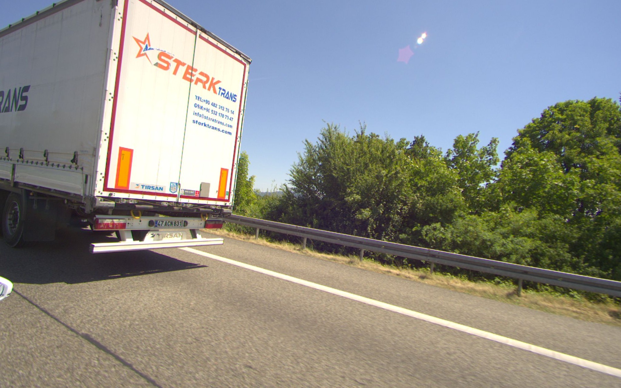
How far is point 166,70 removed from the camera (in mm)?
3787

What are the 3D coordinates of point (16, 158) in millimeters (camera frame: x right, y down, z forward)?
(-5186, -743, 5598)

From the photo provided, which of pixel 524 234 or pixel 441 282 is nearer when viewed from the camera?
pixel 441 282

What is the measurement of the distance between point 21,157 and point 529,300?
10569mm

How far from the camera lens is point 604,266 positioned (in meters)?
9.32

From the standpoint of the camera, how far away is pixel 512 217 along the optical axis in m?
10.5

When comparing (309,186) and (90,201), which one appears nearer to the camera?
(90,201)

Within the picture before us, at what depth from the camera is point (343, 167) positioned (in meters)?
12.5

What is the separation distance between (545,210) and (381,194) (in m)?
6.70

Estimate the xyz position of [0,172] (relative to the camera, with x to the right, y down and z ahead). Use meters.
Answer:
(-5.80, -0.54, 5.95)

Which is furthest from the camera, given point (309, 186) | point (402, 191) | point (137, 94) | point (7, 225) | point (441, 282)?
point (309, 186)

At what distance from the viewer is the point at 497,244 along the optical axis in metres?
9.63

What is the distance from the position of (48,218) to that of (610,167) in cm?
1543

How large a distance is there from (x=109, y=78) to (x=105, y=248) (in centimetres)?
395

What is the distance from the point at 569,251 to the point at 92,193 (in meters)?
12.1

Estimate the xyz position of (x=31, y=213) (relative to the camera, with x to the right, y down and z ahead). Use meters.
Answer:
(-4.69, 0.17, 5.34)

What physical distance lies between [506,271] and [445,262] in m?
1.30

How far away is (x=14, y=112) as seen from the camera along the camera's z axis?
5.74 metres

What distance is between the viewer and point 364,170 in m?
12.9

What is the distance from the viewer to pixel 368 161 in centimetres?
1293

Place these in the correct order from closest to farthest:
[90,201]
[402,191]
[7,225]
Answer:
1. [90,201]
2. [7,225]
3. [402,191]

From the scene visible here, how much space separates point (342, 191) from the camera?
44.8 ft

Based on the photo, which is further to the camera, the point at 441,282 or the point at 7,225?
the point at 441,282
